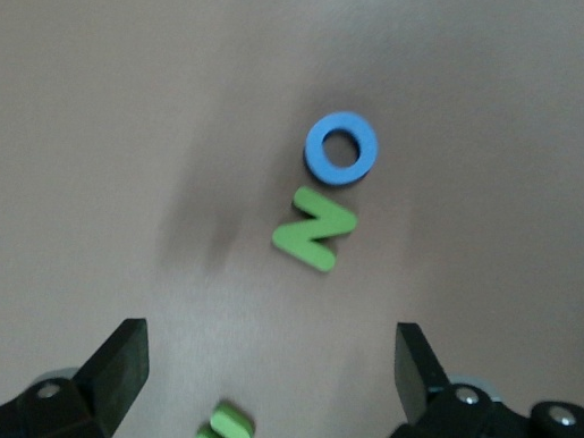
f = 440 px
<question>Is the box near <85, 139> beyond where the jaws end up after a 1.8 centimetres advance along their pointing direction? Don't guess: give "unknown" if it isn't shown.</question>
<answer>unknown</answer>
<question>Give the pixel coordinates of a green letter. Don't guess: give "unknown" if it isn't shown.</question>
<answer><222, 428></answer>
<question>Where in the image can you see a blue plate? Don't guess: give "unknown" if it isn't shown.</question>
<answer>unknown</answer>
